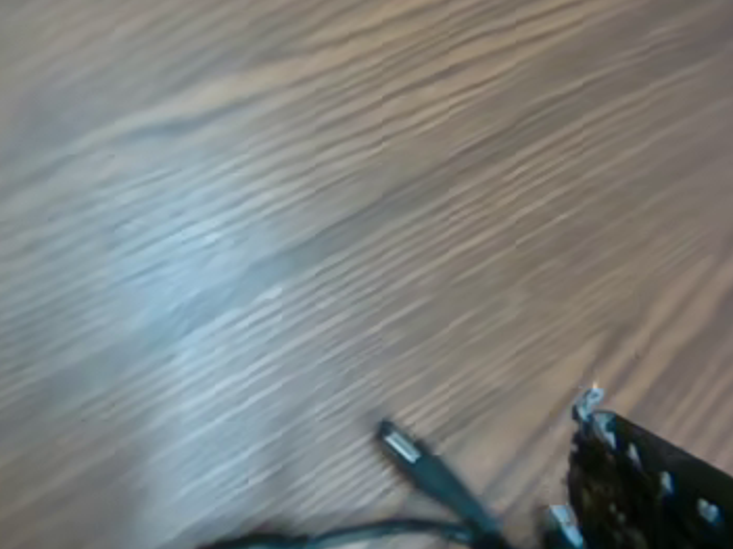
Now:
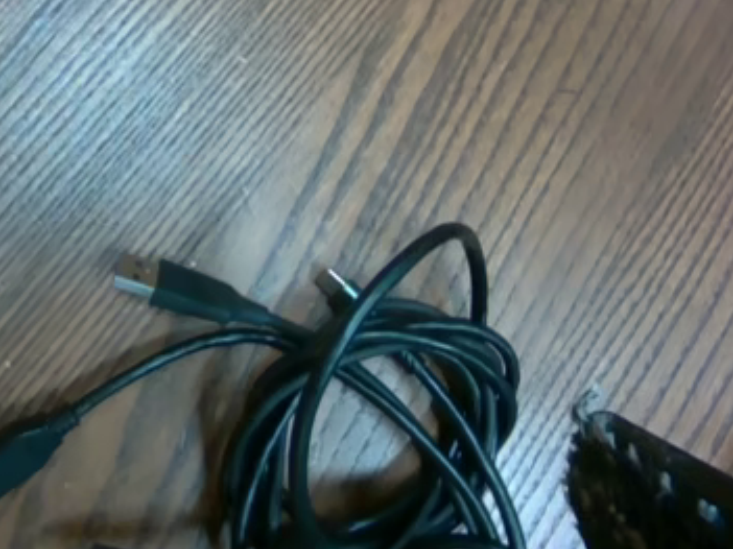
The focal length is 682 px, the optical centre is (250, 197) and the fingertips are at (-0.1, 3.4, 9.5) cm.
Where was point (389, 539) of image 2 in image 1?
out of view
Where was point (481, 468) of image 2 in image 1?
out of view
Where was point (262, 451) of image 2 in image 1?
out of view
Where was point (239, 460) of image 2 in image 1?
out of view
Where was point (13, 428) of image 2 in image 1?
[250, 538]
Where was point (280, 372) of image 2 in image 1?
out of view
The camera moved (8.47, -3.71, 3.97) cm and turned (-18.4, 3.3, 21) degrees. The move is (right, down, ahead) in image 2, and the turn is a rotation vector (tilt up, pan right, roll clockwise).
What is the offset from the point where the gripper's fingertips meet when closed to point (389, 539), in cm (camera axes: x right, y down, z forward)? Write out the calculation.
Match in image 1: out of view, so can't triangulate
Estimated depth ≈ 20.4 cm
Right of the camera = (x - centre x) × depth / focal length = (389 - 250) × 20.4 / 682 = 4.2 cm
Down from the camera = (y - centre y) × depth / focal length = (539 - 197) × 20.4 / 682 = 10.2 cm
Offset = (right, down, depth) - fingertips = (4.2, 10.2, 20.4) - (-0.1, 3.4, 9.5) = (4.3, 6.8, 10.9) cm
Between the fingers? no
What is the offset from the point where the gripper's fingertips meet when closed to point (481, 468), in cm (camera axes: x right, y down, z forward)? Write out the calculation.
Match in image 1: out of view, so can't triangulate
Estimated depth ≈ 20.8 cm
Right of the camera = (x - centre x) × depth / focal length = (481 - 250) × 20.8 / 682 = 7.0 cm
Down from the camera = (y - centre y) × depth / focal length = (468 - 197) × 20.8 / 682 = 8.3 cm
Offset = (right, down, depth) - fingertips = (7.0, 8.3, 20.8) - (-0.1, 3.4, 9.5) = (7.1, 4.9, 11.3) cm
Between the fingers? no
